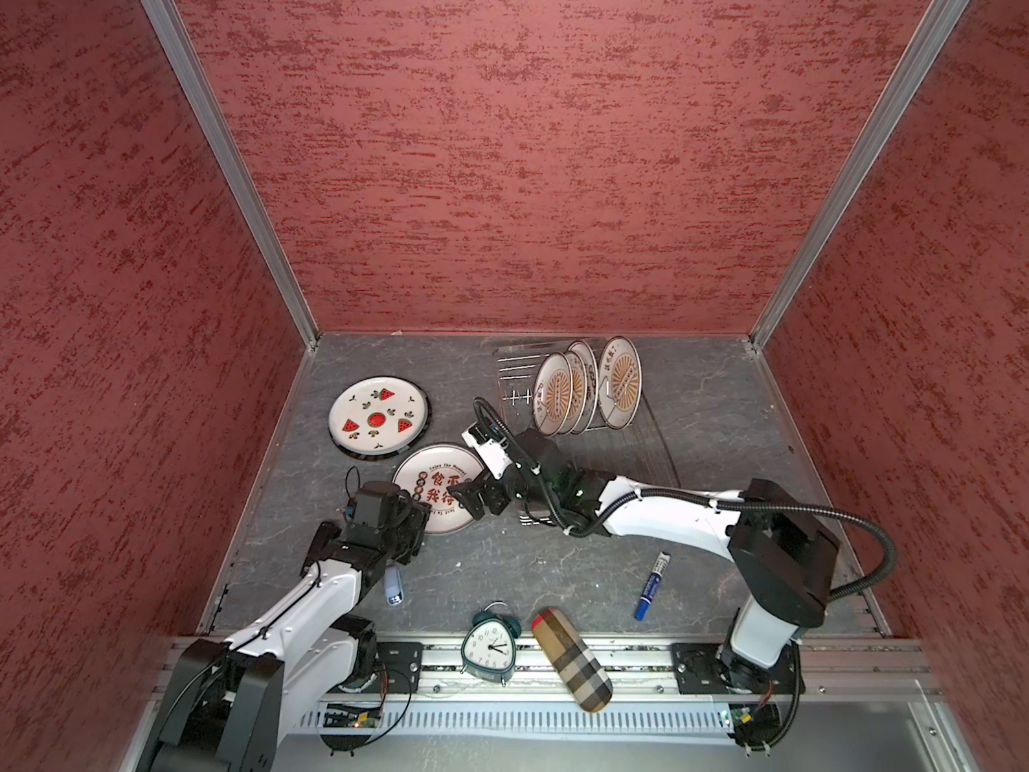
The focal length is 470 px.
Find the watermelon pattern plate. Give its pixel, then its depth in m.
(376, 415), 1.042 m
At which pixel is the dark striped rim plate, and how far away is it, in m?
(376, 417), 1.041 m
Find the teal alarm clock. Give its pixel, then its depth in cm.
(488, 645), 73.6 cm
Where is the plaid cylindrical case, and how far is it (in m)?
(593, 690), 0.706 m
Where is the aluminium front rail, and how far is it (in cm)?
(642, 671), 76.7 cm
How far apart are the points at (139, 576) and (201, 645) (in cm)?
38.2
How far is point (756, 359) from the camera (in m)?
1.269
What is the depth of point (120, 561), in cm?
66.3
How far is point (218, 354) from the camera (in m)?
0.888
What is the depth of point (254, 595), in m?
0.825
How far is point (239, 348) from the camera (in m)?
0.961
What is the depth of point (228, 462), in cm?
92.2
